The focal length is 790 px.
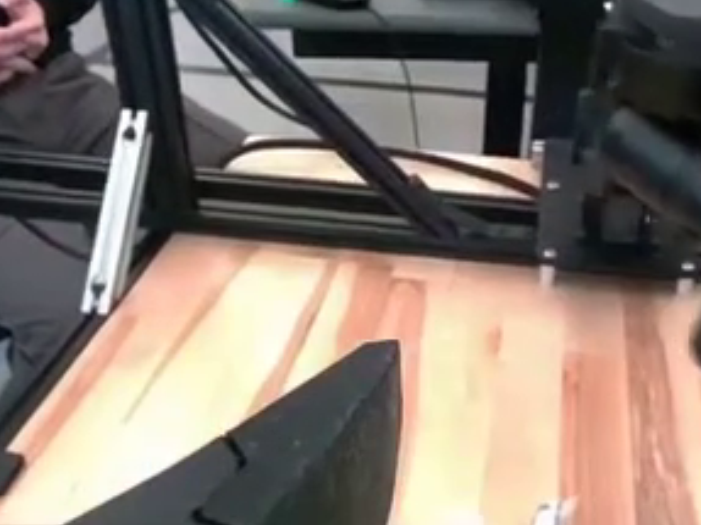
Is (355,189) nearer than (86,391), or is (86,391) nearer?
(86,391)

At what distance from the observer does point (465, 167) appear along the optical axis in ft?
2.43

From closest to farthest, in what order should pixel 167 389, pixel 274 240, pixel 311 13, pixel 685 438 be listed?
1. pixel 685 438
2. pixel 167 389
3. pixel 274 240
4. pixel 311 13

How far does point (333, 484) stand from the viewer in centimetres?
7.8

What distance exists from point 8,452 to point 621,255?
1.410 ft

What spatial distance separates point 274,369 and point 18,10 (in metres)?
0.83

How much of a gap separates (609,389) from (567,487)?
0.291 ft

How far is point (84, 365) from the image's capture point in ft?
1.83

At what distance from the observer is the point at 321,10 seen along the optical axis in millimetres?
941

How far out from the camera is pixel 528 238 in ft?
2.04

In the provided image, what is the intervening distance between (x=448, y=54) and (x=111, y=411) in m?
0.61

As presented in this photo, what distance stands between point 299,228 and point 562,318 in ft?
0.74

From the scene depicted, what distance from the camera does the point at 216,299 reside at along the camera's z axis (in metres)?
0.61

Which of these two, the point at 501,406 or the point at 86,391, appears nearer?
the point at 501,406

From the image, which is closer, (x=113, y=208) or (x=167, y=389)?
(x=167, y=389)

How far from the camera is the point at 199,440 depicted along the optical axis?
49.6 cm

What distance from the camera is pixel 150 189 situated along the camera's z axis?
2.179 feet

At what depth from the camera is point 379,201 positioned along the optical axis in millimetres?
670

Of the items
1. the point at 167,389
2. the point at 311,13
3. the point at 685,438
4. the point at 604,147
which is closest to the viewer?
the point at 604,147

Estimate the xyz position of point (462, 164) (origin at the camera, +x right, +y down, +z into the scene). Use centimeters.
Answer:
(10.8, -9.2, 74.2)

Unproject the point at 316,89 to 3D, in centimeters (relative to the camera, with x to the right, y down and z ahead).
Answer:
(-2.3, -12.7, 59.0)

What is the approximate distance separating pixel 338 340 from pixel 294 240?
129 millimetres

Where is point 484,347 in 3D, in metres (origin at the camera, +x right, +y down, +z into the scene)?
(0.095, 0.060, 0.549)
